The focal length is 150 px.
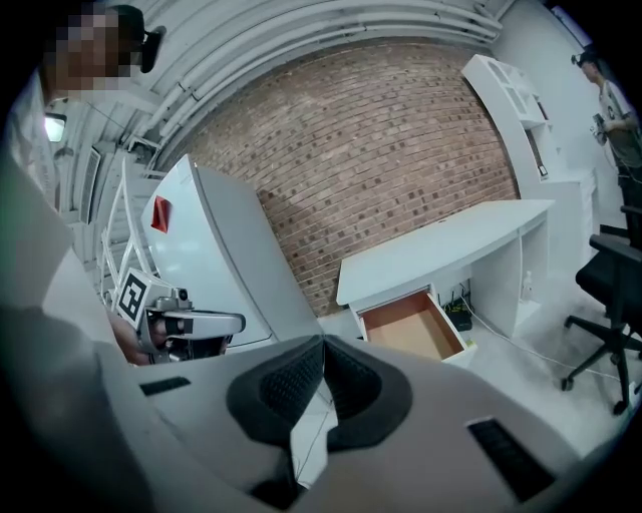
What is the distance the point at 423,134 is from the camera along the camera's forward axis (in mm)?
802

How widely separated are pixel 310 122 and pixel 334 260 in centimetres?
103.8

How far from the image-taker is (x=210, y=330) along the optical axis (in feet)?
0.499

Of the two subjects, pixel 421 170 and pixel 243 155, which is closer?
pixel 421 170

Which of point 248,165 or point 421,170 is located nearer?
point 421,170

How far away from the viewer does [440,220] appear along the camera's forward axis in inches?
35.08

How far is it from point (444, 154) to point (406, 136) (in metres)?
0.324

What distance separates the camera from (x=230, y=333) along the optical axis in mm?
164

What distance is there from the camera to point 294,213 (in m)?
1.049

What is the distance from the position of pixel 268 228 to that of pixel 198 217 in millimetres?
508

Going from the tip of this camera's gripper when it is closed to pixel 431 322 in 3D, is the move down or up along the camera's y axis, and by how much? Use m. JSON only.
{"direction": "down", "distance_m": 0.207}

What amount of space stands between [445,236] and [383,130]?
0.849 metres

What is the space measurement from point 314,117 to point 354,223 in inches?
33.62

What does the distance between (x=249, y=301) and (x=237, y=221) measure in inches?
15.28

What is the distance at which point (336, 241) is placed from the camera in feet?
3.474

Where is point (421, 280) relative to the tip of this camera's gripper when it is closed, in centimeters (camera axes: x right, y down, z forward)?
(36.4, 2.5, 38.3)

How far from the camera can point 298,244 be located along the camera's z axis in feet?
3.595

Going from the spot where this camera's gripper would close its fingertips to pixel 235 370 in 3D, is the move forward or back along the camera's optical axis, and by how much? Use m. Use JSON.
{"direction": "back", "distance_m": 0.053}

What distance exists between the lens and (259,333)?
572 mm

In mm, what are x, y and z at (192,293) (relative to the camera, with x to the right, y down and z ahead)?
(-611, 161, 568)

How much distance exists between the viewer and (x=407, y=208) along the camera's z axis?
947 mm

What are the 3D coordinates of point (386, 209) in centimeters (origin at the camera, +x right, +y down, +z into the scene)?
(43.6, -33.4, 96.8)

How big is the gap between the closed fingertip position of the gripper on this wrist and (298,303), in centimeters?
93.8

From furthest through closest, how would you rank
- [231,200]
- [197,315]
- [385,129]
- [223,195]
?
[385,129], [231,200], [223,195], [197,315]

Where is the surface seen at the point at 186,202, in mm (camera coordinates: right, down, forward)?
(-558, -227, 472)

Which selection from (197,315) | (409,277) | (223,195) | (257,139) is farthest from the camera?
(257,139)

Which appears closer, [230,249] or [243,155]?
[230,249]
